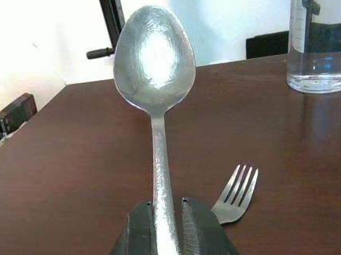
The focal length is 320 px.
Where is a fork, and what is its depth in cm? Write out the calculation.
Position in the image: (236, 194)
Edge pixels: (224, 187), (250, 202)
Size in pixels = sqrt((250 - 224)^2 + (202 - 187)^2) = 30 px
Actual size ≈ 2.3 cm
Depth = focal length * actual size / size in pixels = 320 * 2.3 / 30 = 24.5 cm
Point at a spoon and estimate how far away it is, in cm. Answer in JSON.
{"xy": [154, 58], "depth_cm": 15.1}
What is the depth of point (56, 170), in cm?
34.5
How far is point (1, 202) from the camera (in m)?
0.319
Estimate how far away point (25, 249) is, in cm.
25.0
